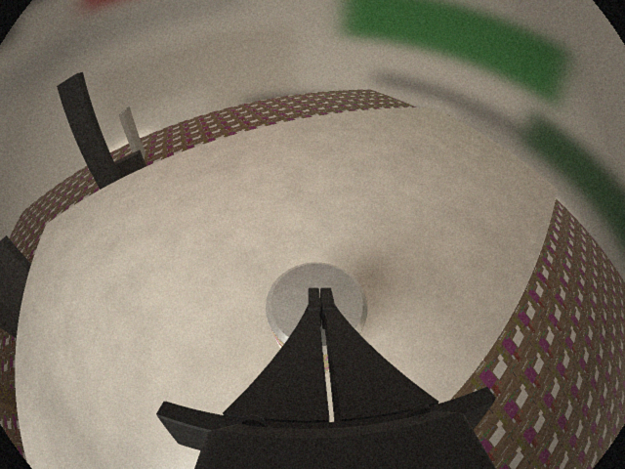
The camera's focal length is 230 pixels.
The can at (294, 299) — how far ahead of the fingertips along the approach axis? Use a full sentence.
Counting only the direction the gripper points, the can at (294, 299) is ahead of the jaw tips by 1.4 cm.
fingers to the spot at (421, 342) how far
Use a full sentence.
The distance separating the spot at (421, 342) from the fingertips is 18.8 cm.
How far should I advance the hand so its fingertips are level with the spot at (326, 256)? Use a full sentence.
The remaining forward travel before the fingers are even with the spot at (326, 256) is 18.6 cm.
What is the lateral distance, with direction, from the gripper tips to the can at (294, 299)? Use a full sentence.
The arm's lateral step to align the jaws with the can at (294, 299) is 1.5 cm left.
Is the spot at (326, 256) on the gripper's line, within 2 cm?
No
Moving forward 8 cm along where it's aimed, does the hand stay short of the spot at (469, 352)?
No
